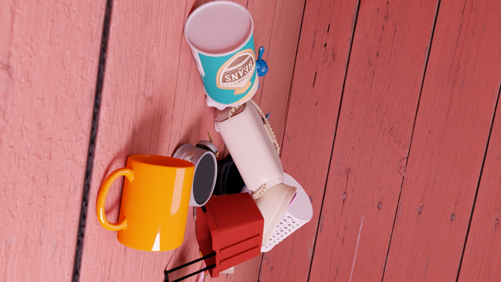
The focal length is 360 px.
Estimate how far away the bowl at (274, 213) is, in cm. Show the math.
Opposite edges: (293, 186), (261, 245)
Physical size ≈ 15.3 cm
Size in pixels = sqrt((293 - 261)^2 + (245 - 186)^2) = 67 px
Distance from the camera = focal length * physical size / size in pixels = 360 * 15.3 / 67 = 82.2 cm
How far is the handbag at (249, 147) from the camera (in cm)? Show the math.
Opposite edges: (221, 113), (263, 193)
Physical size ≈ 19.5 cm
Size in pixels = sqrt((263 - 221)^2 + (193 - 113)^2) = 90 px
Distance from the camera = focal length * physical size / size in pixels = 360 * 19.5 / 90 = 78.0 cm
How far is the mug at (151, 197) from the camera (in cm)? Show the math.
Opposite edges: (96, 202), (189, 202)
Physical size ≈ 10.7 cm
Size in pixels = 189 - 96 = 93 px
Distance from the camera = focal length * physical size / size in pixels = 360 * 10.7 / 93 = 41.4 cm
